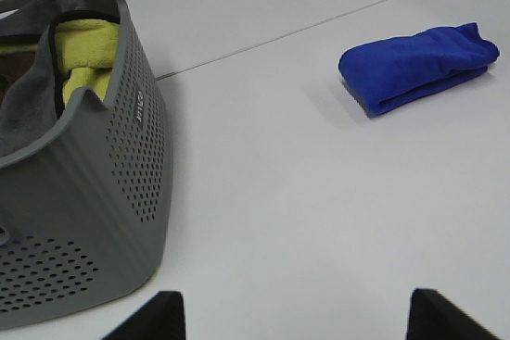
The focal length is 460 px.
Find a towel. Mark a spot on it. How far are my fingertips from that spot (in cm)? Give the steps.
Where the fingertips would meet: pixel (294, 322), depth ≈ 12.1 cm
Towel: pixel (419, 68), depth ≈ 53.7 cm
Forward = object depth - fingertip depth = 53.7 - 12.1 = 41.6 cm
Right of the fingertips ≈ 14.6 cm
Down from the fingertips ≈ -18.9 cm
Total distance = sqrt(forward^2 + right^2 + down^2) = sqrt(41.6^2 + 14.6^2 + (-18.9)^2) = 48.0 cm
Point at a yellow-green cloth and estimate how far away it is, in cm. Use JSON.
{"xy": [84, 51], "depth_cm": 49.4}
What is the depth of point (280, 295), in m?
0.421
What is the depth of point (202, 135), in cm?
59.4
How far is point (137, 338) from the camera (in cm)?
9.0
